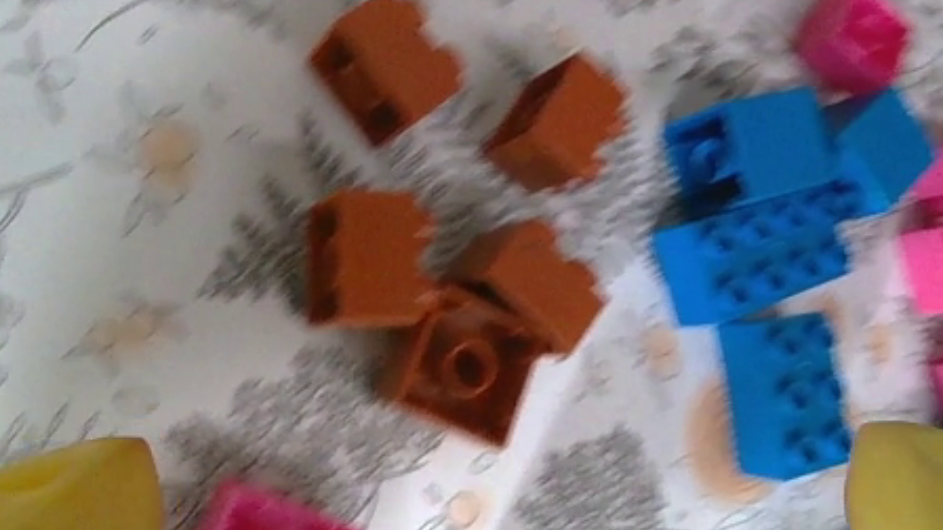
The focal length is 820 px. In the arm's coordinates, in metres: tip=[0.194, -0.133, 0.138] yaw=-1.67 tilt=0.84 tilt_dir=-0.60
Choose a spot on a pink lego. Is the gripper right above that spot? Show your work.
Pink lego: pixel (851, 43)
Going straight down, the gripper lands at: (264, 432)
Error right in the picture ~ 0.200 m
Error up in the picture ~ 0.131 m
Picture right, in the arm's axes = (cos(yaw), sin(yaw)) = (cos(-1.67), sin(-1.67)) = (-0.099, -0.995)
Picture up, in the arm's axes = (-sin(yaw), cos(yaw)) = (0.995, -0.099)
Move = error right * picture right + error up * picture up = 0.200 * (-0.099, -0.995) + 0.131 * (0.995, -0.099) = (0.111, -0.212) m
Target = tip + move = (0.194, -0.133) + (0.111, -0.212) = (0.305, -0.345) m
Distance to move = sqrt(0.111**2 + (-0.212)**2) = 0.239 m
Lined up (within 0.02 m)? 0.239 >= 0.02, so no
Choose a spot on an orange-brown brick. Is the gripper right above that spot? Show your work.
Orange-brown brick: pixel (567, 116)
Going straight down, the gripper lands at: (264, 432)
Error right in the picture ~ 0.068 m
Error up in the picture ~ 0.081 m
Picture right, in the arm's axes = (cos(yaw), sin(yaw)) = (cos(-1.67), sin(-1.67)) = (-0.099, -0.995)
Picture up, in the arm's axes = (-sin(yaw), cos(yaw)) = (0.995, -0.099)
Move = error right * picture right + error up * picture up = 0.068 * (-0.099, -0.995) + 0.081 * (0.995, -0.099) = (0.074, -0.076) m
Target = tip + move = (0.194, -0.133) + (0.074, -0.076) = (0.268, -0.209) m
Distance to move = sqrt(0.074**2 + (-0.076)**2) = 0.106 m
Lined up (within 0.02 m)? 0.106 >= 0.02, so no
